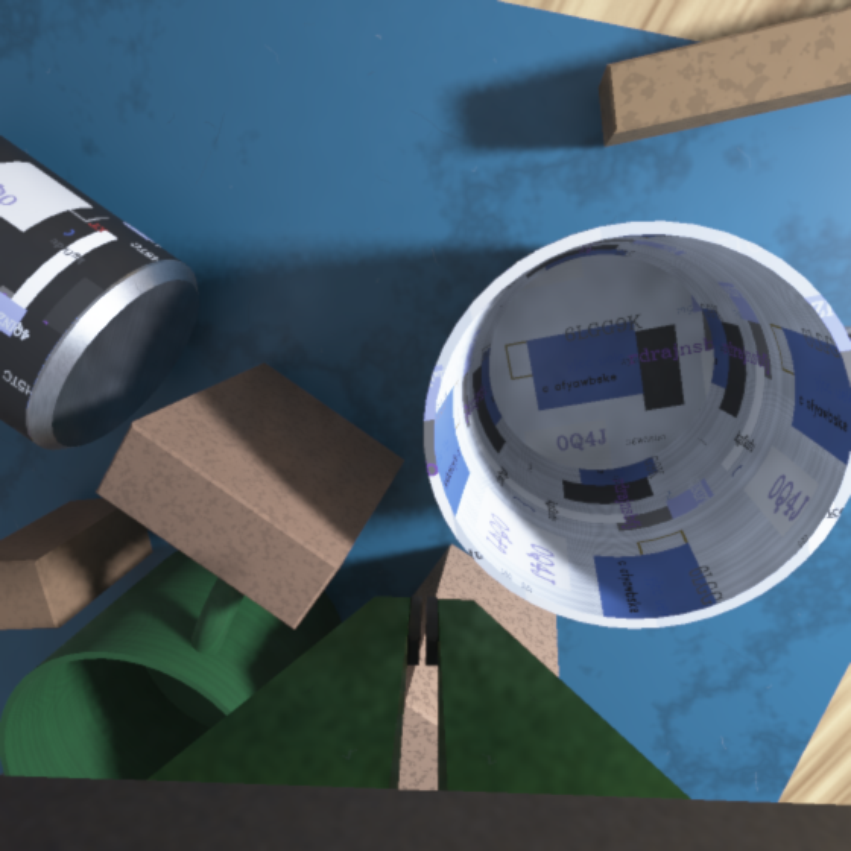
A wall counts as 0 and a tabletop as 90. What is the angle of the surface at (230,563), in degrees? 90
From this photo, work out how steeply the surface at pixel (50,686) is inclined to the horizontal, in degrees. 90
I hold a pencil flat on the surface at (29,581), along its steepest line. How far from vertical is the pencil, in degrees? 90
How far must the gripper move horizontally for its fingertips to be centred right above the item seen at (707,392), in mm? 50
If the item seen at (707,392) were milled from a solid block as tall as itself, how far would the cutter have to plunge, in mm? 86
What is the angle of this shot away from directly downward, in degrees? 19
